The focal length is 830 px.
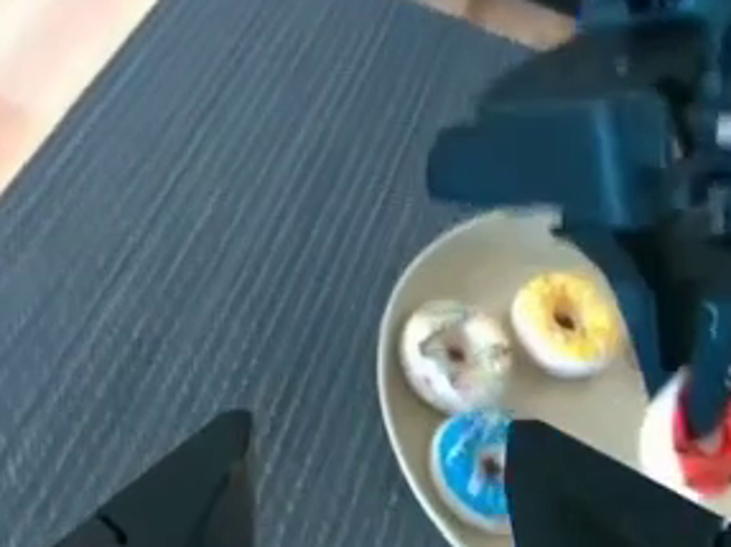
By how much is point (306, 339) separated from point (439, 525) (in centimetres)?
10.4

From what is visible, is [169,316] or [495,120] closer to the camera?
[495,120]

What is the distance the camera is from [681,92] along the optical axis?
0.206m

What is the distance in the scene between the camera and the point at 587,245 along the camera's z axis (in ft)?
0.903

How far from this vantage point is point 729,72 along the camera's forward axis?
225mm

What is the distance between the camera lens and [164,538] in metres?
0.068

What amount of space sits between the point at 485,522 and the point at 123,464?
0.139 metres

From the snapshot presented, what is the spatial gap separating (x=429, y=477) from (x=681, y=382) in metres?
0.101

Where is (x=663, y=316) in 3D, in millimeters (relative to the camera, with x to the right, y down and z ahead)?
(95, 14, 271)

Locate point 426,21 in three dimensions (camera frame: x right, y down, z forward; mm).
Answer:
(37, -158, 528)

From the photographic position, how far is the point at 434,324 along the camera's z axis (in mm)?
356

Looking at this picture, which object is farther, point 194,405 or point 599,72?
point 194,405

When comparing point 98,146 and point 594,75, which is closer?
point 594,75

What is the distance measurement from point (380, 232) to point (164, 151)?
115 millimetres

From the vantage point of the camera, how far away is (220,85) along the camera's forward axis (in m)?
0.447

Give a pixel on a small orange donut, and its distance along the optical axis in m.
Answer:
(561, 319), 0.390 m

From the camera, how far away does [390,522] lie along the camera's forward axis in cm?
32.3

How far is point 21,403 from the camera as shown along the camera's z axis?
0.312 m
